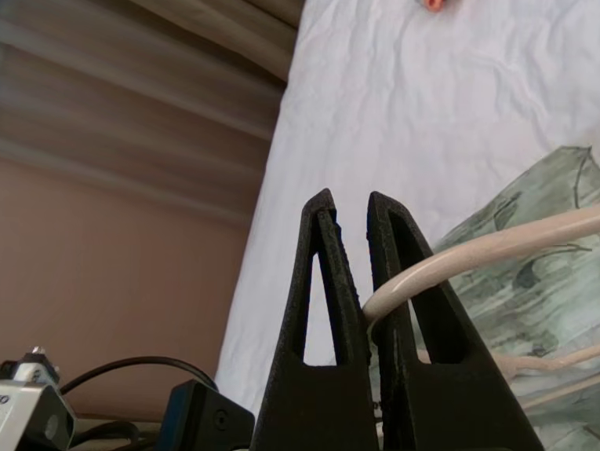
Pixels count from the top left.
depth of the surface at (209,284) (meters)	1.55
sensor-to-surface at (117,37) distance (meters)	1.34
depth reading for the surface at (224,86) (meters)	1.48
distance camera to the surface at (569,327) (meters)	0.45
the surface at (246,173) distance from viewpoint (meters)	1.55
